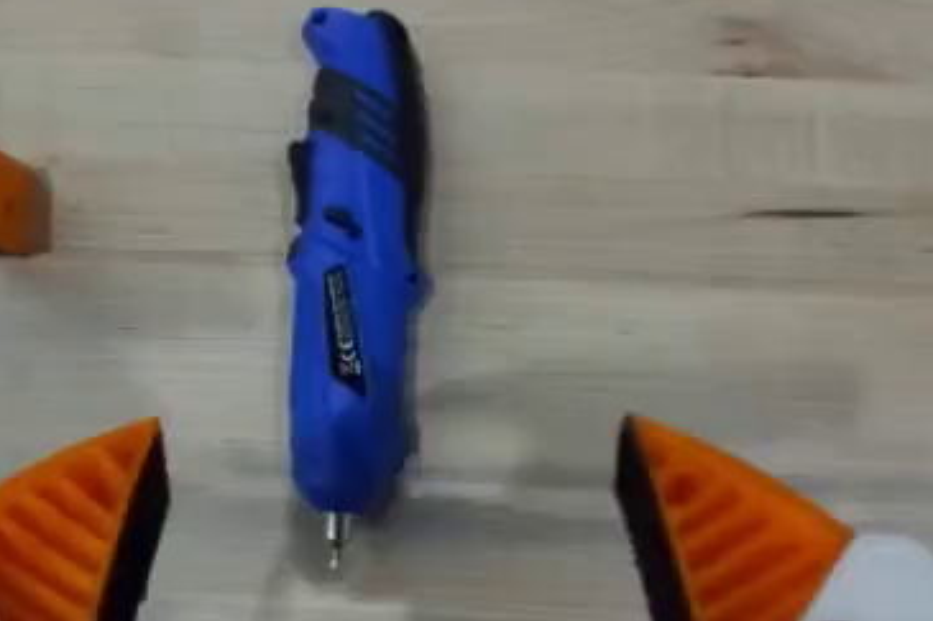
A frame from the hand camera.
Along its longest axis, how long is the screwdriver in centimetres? Approximately 20.0 centimetres
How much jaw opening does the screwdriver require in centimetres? Approximately 5.4 centimetres
